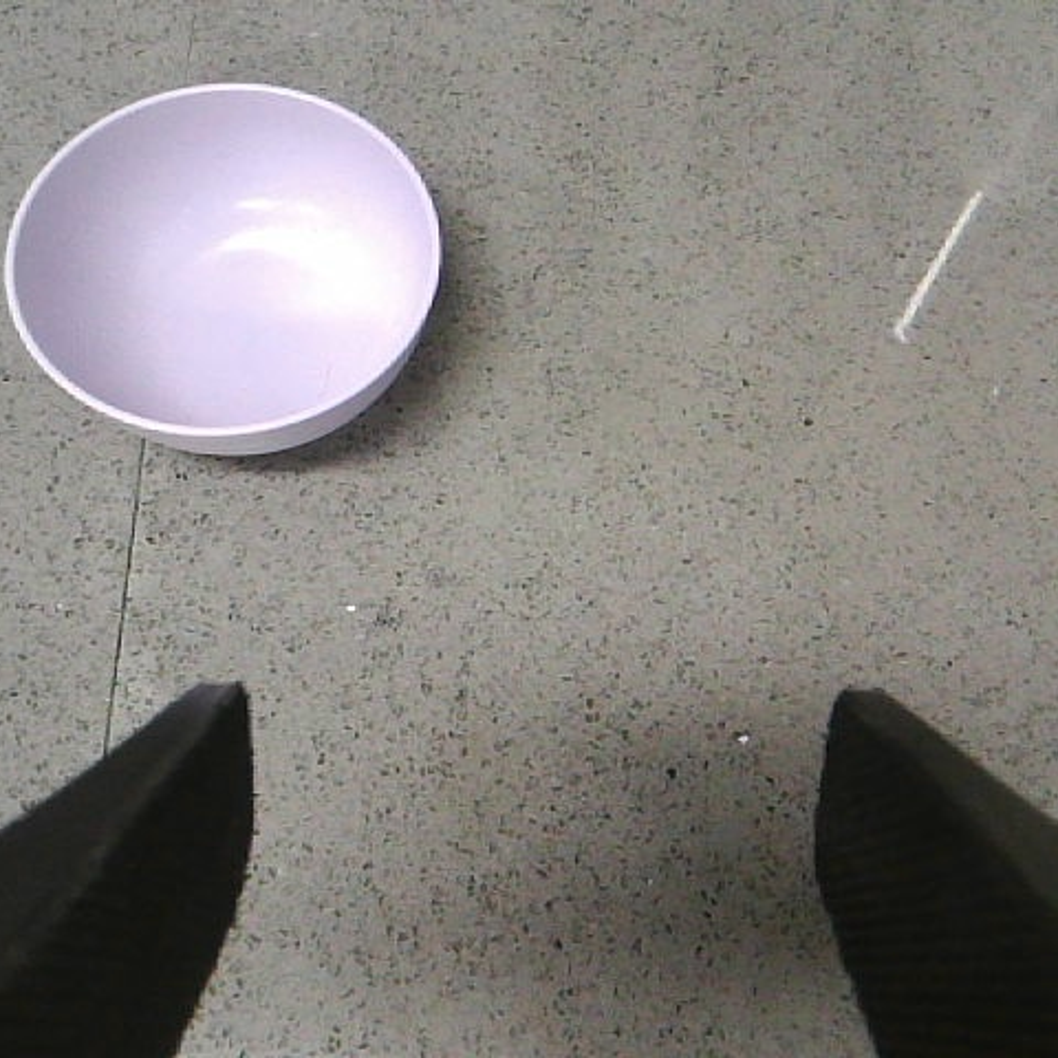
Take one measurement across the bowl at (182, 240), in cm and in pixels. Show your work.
Real size: about 13.5 cm
Opposite edges: (42, 170), (409, 353)
Size in the image = sqrt((409 - 42)^2 + (353 - 170)^2) = 410 px
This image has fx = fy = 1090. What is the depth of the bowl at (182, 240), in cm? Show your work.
Depth = focal length * real size / size in the image = 1090 * 13.5 / 410 = 35.9 cm
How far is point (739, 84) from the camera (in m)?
0.467
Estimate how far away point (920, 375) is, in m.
0.411
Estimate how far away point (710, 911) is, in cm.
32.9
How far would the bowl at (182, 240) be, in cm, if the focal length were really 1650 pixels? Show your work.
Depth = focal length * real size / size in the image = 1650 * 13.5 / 410 = 54.3 cm
